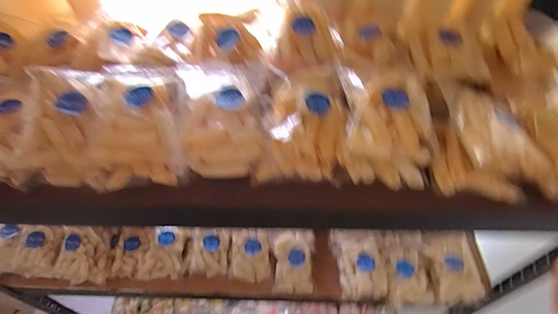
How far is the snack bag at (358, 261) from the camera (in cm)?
59.1
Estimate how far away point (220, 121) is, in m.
0.343
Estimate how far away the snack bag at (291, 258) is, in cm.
59.5
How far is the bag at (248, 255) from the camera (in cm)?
59.9
